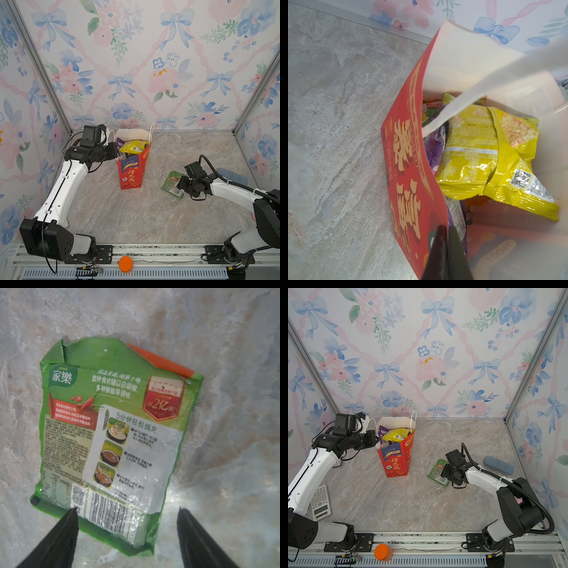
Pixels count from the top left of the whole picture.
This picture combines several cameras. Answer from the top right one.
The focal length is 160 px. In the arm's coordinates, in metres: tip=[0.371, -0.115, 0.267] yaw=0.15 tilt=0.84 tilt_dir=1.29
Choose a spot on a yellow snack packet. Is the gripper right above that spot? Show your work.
Yellow snack packet: at (490, 159)
Where the gripper would land: (394, 204)
Gap right in the picture: about 0.059 m
Gap up in the picture: about 0.051 m
Picture right, in the arm's axes = (cos(yaw), sin(yaw)) = (cos(0.15), sin(0.15)) = (0.989, 0.149)
Picture up, in the arm's axes = (-sin(yaw), cos(yaw)) = (-0.149, 0.989)
Move = gap right * picture right + gap up * picture up = 0.059 * (0.989, 0.149) + 0.051 * (-0.149, 0.989) = (0.051, 0.059) m
New position = tip + move = (0.371, -0.115) + (0.051, 0.059) = (0.422, -0.056) m
Length of the move = sqrt(0.051^2 + 0.059^2) = 0.078 m
Lined up (within 0.02 m)? 0.078 >= 0.02, so no
